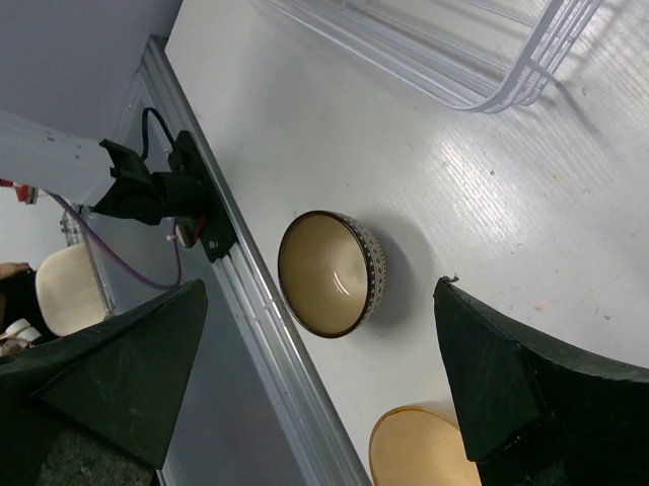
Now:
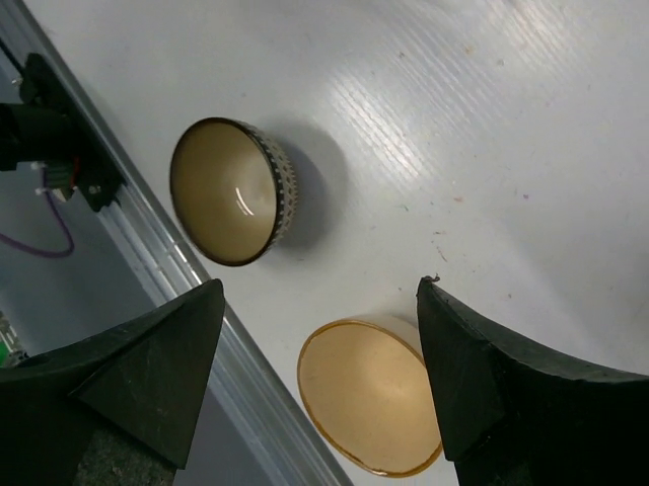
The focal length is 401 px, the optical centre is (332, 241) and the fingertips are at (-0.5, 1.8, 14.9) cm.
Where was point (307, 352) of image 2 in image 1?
[380, 429]
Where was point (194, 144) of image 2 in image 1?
[301, 229]
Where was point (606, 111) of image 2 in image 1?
out of view
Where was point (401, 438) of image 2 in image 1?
out of view
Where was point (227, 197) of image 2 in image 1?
[325, 275]
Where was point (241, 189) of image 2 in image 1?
[337, 269]
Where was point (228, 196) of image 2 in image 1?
[326, 274]
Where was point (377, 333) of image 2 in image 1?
[445, 424]
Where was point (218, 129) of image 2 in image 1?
[321, 219]
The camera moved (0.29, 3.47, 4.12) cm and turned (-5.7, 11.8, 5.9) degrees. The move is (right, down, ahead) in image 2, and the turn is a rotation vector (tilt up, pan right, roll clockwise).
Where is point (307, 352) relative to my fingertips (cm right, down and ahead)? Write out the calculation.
In image 1: (380, 429)
Lens distortion: small
Without the rotation = (380, 429) rotated by (5.7, -11.8, -5.9) degrees = (313, 380)
Parallax in y = 380 - 352 = 28 px
Pixels from centre = 380 - 241 = 139 px
Depth = (focal length × move down - pixels from centre × move ahead) / parallax = (401 × 3.47 - 139 × 4.12) / 28 = (1391.47 - 572.68) / 28 = 818.79 / 28 = 29.2 cm
Right of the camera = (x - centre x) × depth / focal length = (307 - 332) × 29.2 / 401 = -1.8 cm
Down from the camera = (y - centre y) × depth / focal length = (352 - 241) × 29.2 / 401 = 8.1 cm
From the fingertips = (right, down, depth) - fingertips = (-1.8, 8.1, 29.2) - (-0.5, 1.8, 14.9) = (-1.3, 6.3, 14.3) cm
Between the fingers? no
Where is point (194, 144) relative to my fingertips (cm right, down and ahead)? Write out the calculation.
In image 1: (301, 229)
Lens distortion: small
Without the rotation = (301, 229) rotated by (5.7, -11.8, -5.9) degrees = (212, 195)
Parallax in y = 195 - 144 = 51 px
Pixels from centre = 195 - 241 = -46 px
Depth = (focal length × move down - pixels from centre × move ahead) / parallax = (401 × 3.47 - (-46) × 4.12) / 51 = (1391.47 - (-189.52)) / 51 = 1580.99 / 51 = 31.0 cm
Right of the camera = (x - centre x) × depth / focal length = (194 - 332) × 31.0 / 401 = -10.7 cm
Down from the camera = (y - centre y) × depth / focal length = (144 - 241) × 31.0 / 401 = -7.5 cm
From the fingertips = (right, down, depth) - fingertips = (-10.7, -7.5, 31.0) - (-0.5, 1.8, 14.9) = (-10.2, -9.3, 16.1) cm
Between the fingers? no
